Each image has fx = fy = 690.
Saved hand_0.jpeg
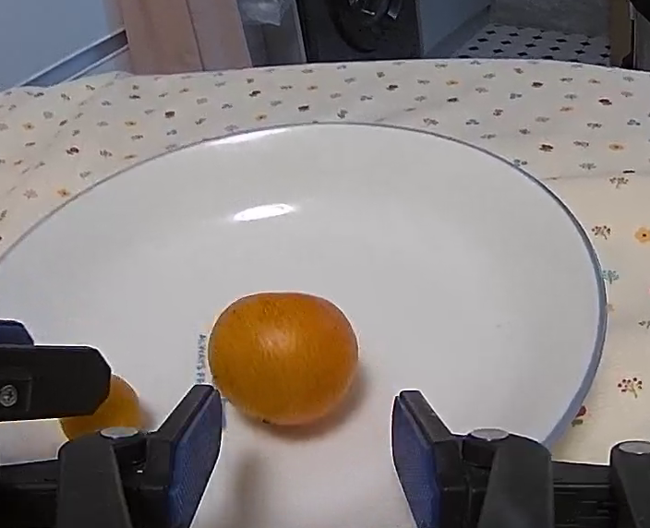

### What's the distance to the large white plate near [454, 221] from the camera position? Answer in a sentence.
From the viewpoint of this photo, the large white plate near [454, 221] is 24.5 cm away.

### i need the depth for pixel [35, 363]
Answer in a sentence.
The camera is separated from pixel [35, 363] by 15.5 cm.

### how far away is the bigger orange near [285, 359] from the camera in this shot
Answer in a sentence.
The camera sees the bigger orange near [285, 359] at a depth of 16.3 cm.

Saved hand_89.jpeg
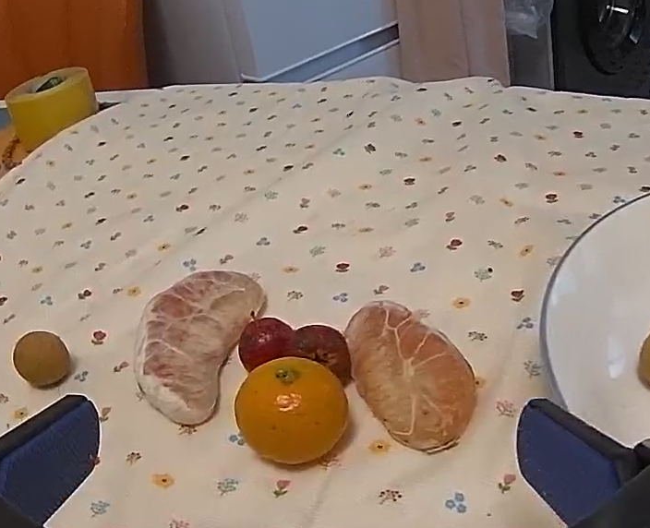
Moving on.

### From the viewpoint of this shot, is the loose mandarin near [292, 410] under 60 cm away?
Yes

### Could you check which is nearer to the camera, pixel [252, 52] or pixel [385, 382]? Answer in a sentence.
Between pixel [252, 52] and pixel [385, 382], the one closer to the camera is pixel [385, 382].

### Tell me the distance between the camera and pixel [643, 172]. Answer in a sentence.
The camera sees pixel [643, 172] at a depth of 36.6 cm.

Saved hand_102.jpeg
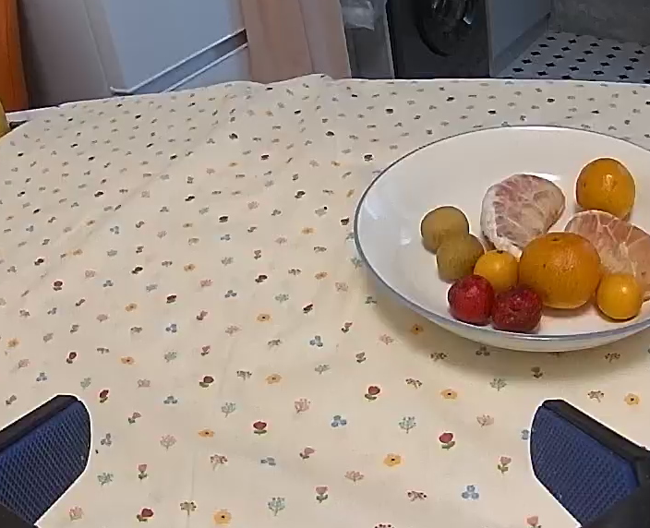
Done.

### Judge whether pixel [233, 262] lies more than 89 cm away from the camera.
No

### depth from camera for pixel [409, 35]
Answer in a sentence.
From the viewpoint of this photo, pixel [409, 35] is 180.9 cm away.

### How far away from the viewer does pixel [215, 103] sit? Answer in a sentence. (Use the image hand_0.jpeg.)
Pixel [215, 103] appears at a camera distance of 42.3 cm.

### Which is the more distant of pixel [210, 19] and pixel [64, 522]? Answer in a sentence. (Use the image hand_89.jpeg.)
For pixel [210, 19] versus pixel [64, 522], the deeper object is pixel [210, 19].

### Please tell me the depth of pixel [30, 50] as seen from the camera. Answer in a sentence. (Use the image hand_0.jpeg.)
In camera coordinates, pixel [30, 50] has a depth of 102.4 cm.

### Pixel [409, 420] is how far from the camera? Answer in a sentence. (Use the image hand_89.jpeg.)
The distance between the lens and pixel [409, 420] is 23.8 cm.

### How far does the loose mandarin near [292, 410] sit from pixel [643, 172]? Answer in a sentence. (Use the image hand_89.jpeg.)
The straight-line distance between pixel [643, 172] and the loose mandarin near [292, 410] is 25.9 cm.

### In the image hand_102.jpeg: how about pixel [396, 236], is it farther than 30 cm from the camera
Yes

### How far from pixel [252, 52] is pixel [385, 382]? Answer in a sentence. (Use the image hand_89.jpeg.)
A straight line from pixel [385, 382] to pixel [252, 52] would be 87.1 cm long.

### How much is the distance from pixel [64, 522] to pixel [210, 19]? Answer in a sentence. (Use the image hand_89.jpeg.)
In the real scene, pixel [64, 522] and pixel [210, 19] are separated by 95.8 cm, point to point.

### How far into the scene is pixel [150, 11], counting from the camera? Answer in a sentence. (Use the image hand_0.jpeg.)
Pixel [150, 11] has a depth from the camera of 117.1 cm.

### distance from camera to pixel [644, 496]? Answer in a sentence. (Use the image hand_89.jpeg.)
The camera's distance to pixel [644, 496] comes out to 7.5 cm.

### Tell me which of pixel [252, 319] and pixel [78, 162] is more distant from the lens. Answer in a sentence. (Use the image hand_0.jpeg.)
When pixel [252, 319] and pixel [78, 162] are compared by camera distance, the farther is pixel [78, 162].

